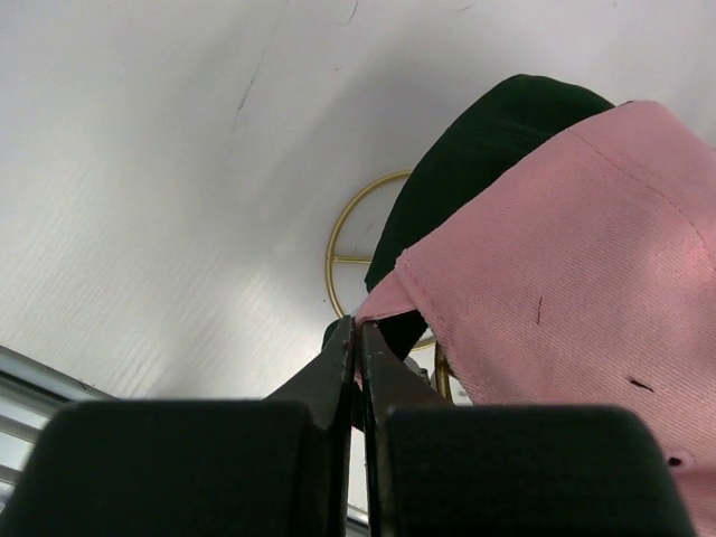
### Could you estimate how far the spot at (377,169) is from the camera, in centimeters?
Looks like 31 cm.

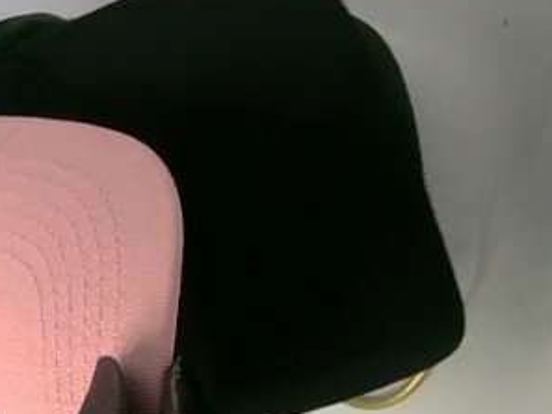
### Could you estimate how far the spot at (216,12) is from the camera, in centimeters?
Looks like 21 cm.

